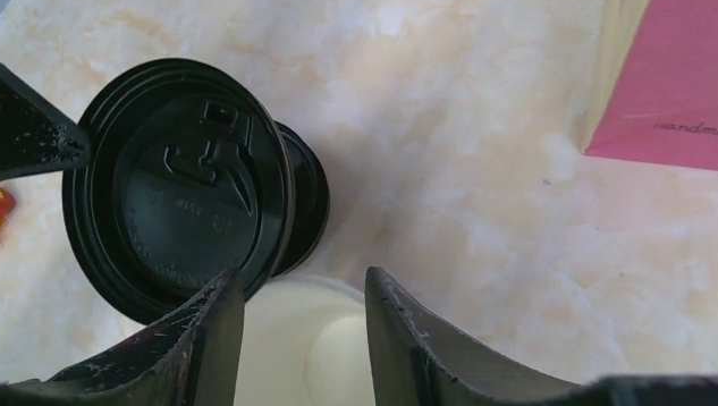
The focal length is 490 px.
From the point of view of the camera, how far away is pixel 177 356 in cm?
7.9

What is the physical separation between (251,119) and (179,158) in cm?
3.1

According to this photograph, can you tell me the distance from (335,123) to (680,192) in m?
0.182

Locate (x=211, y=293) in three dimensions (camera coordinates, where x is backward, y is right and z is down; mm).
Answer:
(-115, -36, 22)

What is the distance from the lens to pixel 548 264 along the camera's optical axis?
0.829ft

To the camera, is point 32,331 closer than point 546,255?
No

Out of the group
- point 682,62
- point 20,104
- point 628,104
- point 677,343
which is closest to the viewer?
point 20,104

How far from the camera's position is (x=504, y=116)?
276mm

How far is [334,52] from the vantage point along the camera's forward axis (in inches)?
12.29

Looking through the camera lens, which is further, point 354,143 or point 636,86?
point 354,143

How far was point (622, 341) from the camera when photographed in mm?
237

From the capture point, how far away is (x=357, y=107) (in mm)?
299

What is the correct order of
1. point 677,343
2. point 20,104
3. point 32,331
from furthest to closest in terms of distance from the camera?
1. point 32,331
2. point 677,343
3. point 20,104

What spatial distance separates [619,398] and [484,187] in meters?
0.241

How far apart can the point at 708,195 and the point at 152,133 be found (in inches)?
9.90

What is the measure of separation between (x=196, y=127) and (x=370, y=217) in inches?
5.10

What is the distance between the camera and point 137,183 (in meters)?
0.178

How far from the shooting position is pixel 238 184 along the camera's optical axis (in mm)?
167

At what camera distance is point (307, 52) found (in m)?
0.317

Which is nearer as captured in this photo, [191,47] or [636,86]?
[636,86]

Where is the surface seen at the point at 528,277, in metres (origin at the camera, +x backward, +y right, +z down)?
(-0.254, 0.084, 0.038)

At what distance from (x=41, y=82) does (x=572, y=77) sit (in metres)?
0.382

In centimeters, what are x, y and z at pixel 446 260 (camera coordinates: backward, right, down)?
(-26.5, 4.6, 3.1)
